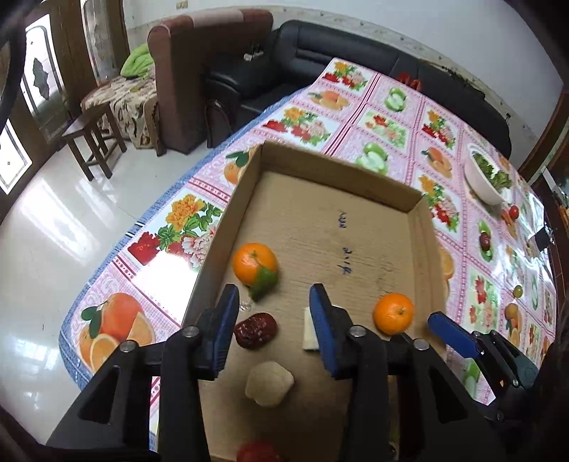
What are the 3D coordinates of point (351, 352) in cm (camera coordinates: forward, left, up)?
(6.8, -2.9, -4.4)

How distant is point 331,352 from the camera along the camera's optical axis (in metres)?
0.07

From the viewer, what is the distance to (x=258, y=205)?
22.0cm

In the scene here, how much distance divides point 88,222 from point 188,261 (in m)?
1.45

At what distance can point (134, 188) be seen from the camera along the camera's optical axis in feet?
4.00

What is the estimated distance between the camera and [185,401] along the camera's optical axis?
0.148 ft

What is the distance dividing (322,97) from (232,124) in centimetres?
94.1

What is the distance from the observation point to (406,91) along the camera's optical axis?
0.37 meters

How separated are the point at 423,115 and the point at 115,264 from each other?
0.60 m

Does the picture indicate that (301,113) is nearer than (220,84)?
Yes

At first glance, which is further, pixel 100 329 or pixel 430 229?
pixel 430 229

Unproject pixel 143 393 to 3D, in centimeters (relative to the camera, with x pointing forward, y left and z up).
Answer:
(5.1, 4.6, -5.6)

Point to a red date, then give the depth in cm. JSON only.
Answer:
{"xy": [255, 329], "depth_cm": 14.3}

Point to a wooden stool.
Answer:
[94, 142]

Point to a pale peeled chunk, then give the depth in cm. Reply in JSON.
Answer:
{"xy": [269, 383], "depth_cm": 11.6}

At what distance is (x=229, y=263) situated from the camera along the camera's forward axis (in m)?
0.19

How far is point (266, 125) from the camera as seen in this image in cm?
30.2

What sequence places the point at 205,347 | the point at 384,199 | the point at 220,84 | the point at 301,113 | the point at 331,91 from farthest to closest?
the point at 220,84 > the point at 331,91 > the point at 301,113 > the point at 384,199 > the point at 205,347

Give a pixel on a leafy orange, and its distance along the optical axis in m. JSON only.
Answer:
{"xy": [254, 264], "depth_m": 0.155}

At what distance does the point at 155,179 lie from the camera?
1261mm

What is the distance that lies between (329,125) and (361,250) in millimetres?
223

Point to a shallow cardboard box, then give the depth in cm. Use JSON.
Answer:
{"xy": [356, 184], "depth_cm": 23.4}
